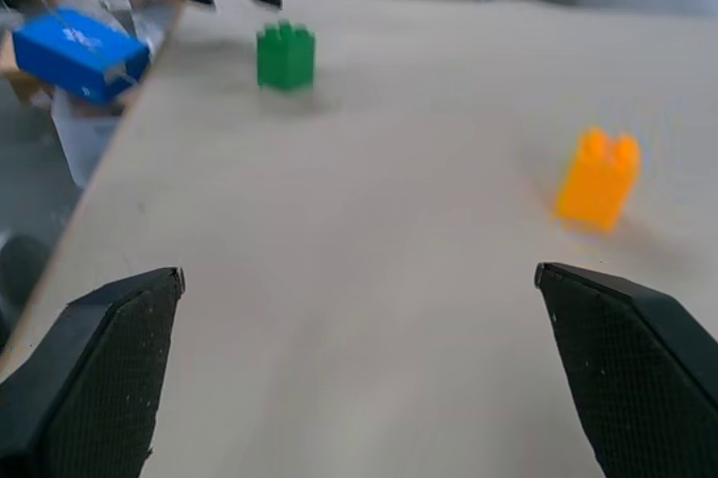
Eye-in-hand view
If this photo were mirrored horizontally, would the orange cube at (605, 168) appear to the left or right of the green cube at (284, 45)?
left
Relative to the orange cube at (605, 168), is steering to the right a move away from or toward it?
toward
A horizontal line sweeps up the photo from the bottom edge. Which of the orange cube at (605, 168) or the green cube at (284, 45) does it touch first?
the orange cube
